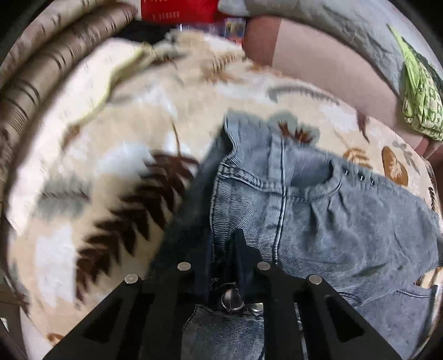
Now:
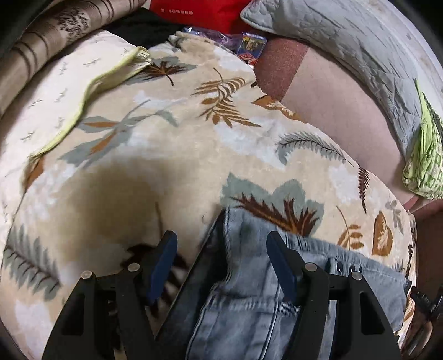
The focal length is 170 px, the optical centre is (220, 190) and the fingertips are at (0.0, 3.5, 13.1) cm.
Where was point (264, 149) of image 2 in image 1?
[256, 94]
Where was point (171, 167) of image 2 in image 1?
[182, 105]
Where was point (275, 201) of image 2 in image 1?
[270, 122]
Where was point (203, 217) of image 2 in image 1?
[210, 132]
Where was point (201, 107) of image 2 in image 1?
[201, 73]
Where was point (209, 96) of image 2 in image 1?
[206, 68]
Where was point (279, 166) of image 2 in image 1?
[271, 102]
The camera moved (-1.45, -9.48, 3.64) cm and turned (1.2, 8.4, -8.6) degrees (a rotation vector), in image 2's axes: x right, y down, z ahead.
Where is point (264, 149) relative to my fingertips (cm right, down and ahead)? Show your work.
In image 1: (256, 94)
Lens distortion: too large to triangulate
Depth by eye ≈ 23.0 cm
Right of the camera ≈ 6.2 cm
Down from the camera ≈ -5.8 cm
Offset = (right, down, depth) − fingertips = (6.2, -5.8, 23.0) − (0.0, 3.5, 13.1) = (6.2, -9.3, 9.9) cm
Would the fingertips close on that exact spot? no
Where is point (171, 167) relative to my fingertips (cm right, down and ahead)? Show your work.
In image 1: (182, 105)
Lens distortion: too large to triangulate
Depth by eye ≈ 15.7 cm
Right of the camera ≈ -4.7 cm
Down from the camera ≈ -2.2 cm
Offset = (right, down, depth) − fingertips = (-4.7, -2.2, 15.7) − (0.0, 3.5, 13.1) = (-4.7, -5.7, 2.6) cm
Would the fingertips close on that exact spot? no
